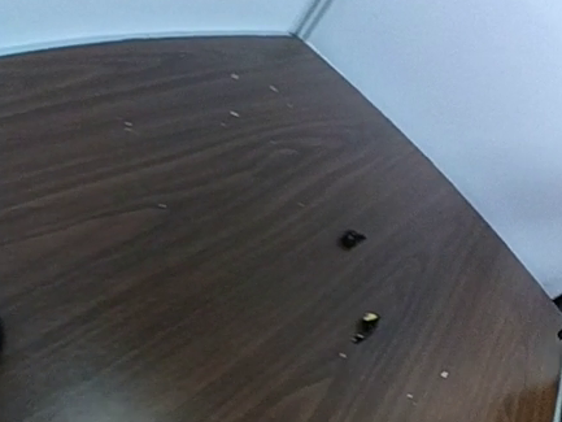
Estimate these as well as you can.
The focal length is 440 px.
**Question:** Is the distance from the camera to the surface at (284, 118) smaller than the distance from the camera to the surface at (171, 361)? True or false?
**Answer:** False.

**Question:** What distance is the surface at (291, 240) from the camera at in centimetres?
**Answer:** Around 40.0 cm.

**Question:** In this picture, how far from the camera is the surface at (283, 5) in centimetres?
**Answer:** Around 72.7 cm.

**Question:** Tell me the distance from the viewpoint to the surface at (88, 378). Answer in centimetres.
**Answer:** Around 23.1 cm.

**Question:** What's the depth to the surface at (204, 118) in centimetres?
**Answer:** Around 45.7 cm.

